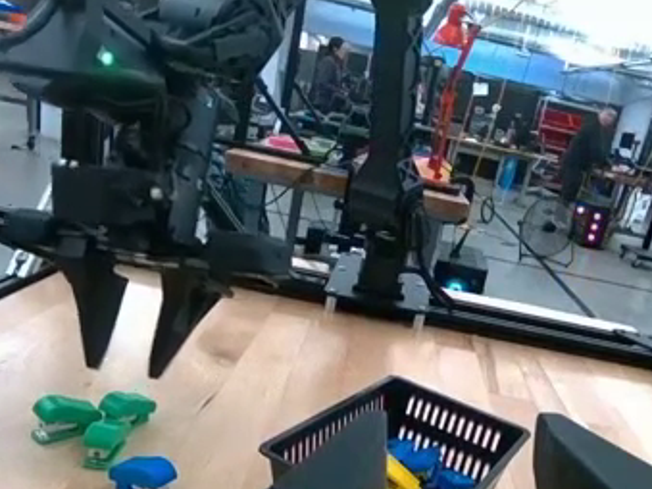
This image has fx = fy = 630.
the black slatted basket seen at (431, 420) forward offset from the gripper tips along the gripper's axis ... 309 mm.
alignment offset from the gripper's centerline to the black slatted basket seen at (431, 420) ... Right 6 mm / down 162 mm.
